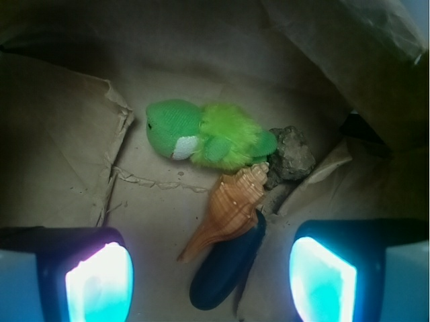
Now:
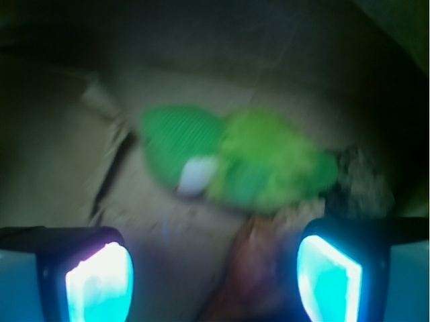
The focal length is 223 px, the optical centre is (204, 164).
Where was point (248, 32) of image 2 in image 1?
[218, 43]
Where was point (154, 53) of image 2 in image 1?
[149, 57]
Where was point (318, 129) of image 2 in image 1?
[268, 113]
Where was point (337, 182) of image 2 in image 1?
[277, 149]
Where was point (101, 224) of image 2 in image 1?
[116, 183]
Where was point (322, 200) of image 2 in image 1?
[267, 162]
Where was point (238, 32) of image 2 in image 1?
[211, 43]
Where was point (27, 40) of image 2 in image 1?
[47, 44]
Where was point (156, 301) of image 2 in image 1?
[158, 235]
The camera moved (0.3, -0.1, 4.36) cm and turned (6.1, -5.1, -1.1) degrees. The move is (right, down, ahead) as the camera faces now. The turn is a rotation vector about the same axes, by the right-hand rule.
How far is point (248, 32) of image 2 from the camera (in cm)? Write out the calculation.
Same point in image 1: (218, 43)
Lens distortion: small
Corrected for the turn = (218, 43) rotated by (-6.1, 5.1, 1.1) degrees = (239, 72)
Parallax in y = 72 - 32 = 40 px
Pixels from centre = 72 - 164 = -92 px
Depth = (focal length * move down - pixels from centre * move ahead) / parallax = (223 * (-0.1) - (-92) * 4.36) / 40 = (-22.3 - (-401.12)) / 40 = 378.82 / 40 = 9.5 cm
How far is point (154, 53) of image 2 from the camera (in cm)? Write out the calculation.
Same point in image 1: (149, 57)
Lens distortion: small
Corrected for the turn = (149, 57) rotated by (-6.1, 5.1, 1.1) degrees = (173, 86)
Parallax in y = 86 - 53 = 33 px
Pixels from centre = 86 - 164 = -78 px
Depth = (focal length * move down - pixels from centre * move ahead) / parallax = (223 * (-0.1) - (-78) * 4.36) / 33 = (-22.3 - (-340.08)) / 33 = 317.78 / 33 = 9.6 cm
